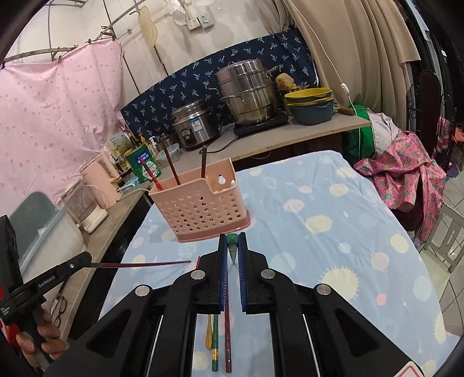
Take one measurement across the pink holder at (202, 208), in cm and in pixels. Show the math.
True size ≈ 15.9 cm
Edges: (188, 171), (210, 237)
Apparent size = √((210 − 188)² + (237 − 171)²) = 70 px
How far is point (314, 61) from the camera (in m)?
0.784
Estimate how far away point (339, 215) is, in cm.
32.1
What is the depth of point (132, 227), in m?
0.786
